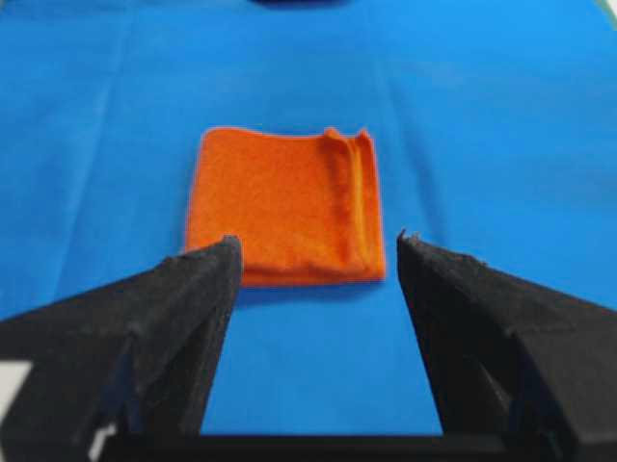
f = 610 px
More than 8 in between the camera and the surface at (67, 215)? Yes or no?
yes
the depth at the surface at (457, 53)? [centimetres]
61.2 cm
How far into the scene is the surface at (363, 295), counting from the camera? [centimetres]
42.0 cm
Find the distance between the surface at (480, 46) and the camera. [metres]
0.618 m
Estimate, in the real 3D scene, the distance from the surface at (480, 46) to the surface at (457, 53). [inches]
1.1 in
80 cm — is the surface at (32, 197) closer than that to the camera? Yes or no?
yes
